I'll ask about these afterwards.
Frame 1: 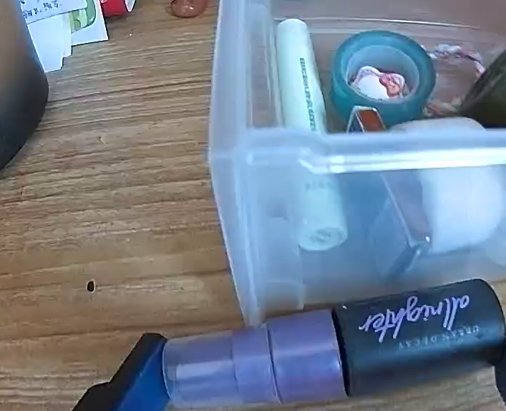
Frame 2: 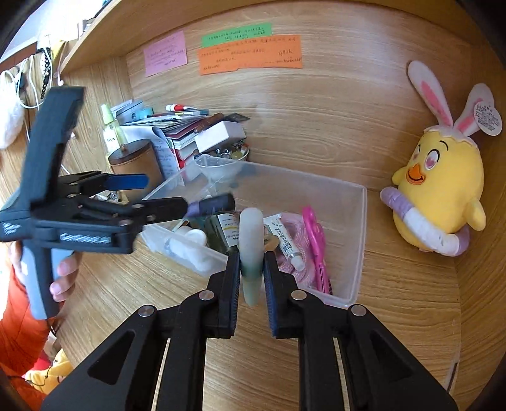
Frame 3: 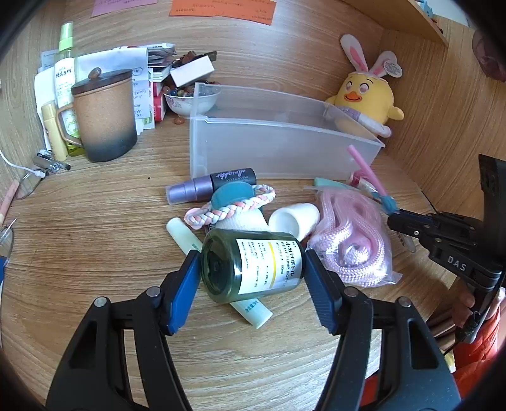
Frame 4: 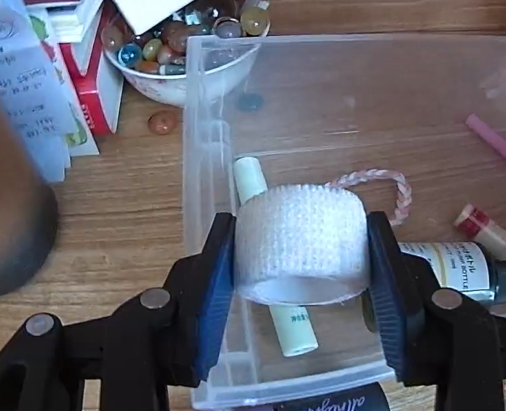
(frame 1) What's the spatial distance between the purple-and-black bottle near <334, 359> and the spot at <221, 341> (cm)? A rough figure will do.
Approximately 3 cm
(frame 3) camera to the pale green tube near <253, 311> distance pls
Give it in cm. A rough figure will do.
Approximately 11 cm
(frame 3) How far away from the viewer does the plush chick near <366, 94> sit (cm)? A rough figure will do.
Approximately 32 cm
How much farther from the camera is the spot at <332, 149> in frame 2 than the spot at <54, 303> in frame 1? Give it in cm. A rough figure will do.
19 cm
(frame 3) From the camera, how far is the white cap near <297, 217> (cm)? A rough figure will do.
Approximately 14 cm
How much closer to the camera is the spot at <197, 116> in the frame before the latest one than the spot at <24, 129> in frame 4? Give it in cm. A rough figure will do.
6 cm
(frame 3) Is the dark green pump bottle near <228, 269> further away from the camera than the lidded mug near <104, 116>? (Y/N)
N
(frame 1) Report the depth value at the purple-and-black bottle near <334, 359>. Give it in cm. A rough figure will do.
Approximately 10 cm
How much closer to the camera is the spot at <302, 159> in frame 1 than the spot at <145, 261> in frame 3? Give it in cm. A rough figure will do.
7 cm
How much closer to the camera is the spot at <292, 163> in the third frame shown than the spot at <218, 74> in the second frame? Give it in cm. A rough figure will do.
9 cm
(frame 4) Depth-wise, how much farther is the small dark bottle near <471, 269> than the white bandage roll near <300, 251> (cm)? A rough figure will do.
Approximately 5 cm
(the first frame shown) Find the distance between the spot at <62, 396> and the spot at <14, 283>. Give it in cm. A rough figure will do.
Approximately 5 cm
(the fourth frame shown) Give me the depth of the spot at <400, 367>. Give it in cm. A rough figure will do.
Approximately 7 cm
